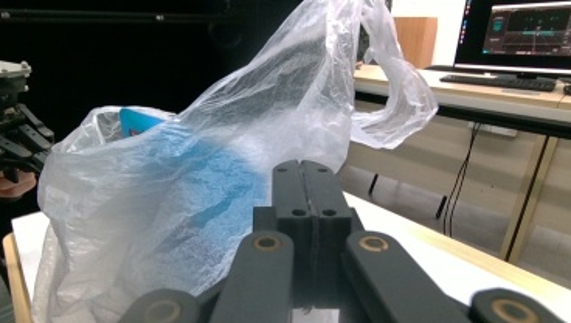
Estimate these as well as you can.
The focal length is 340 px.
<question>the depth at the spot at pixel x=121, y=14? Roughly is fine. Spell it out.</question>
<answer>four feet</answer>
<question>I'm checking: the spot at pixel x=543, y=152 further than 9 feet from the camera?</question>
<answer>no</answer>
<question>Which one's nearer, the spot at pixel x=393, y=267 or the spot at pixel x=185, y=75?</question>
<answer>the spot at pixel x=393, y=267</answer>
<question>Which has the larger depth value, the spot at pixel x=492, y=128 or the spot at pixel x=456, y=270?</question>
<answer>the spot at pixel x=492, y=128</answer>
<question>What depth does the camera see the spot at pixel x=214, y=48 at? Roughly is fine. Spell it out.</question>
<answer>five feet</answer>
